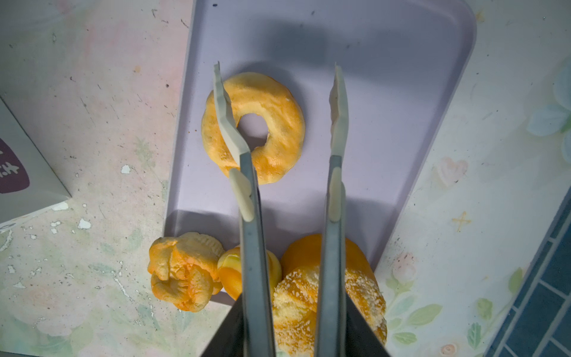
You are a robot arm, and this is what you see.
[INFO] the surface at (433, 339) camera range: 12 inches.
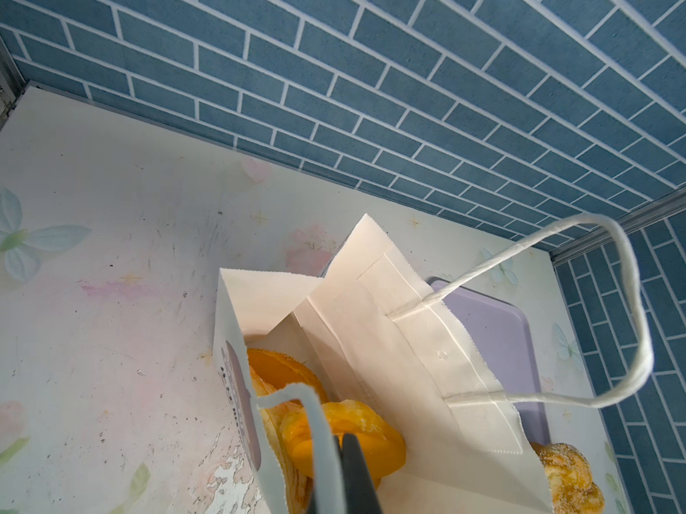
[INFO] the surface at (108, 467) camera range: 11 inches.
